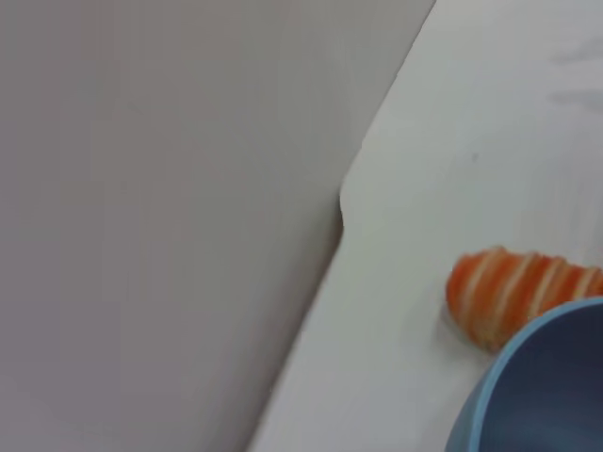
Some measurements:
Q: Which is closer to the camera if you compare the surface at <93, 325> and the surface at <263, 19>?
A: Pretty sure it's the surface at <93, 325>.
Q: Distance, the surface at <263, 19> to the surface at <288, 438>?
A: Somewhere around 27 centimetres.
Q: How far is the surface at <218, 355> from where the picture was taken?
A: It's roughly 39 centimetres from the lens.
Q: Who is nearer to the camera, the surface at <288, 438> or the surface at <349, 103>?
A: The surface at <288, 438> is closer.
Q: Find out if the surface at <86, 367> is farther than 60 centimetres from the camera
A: no
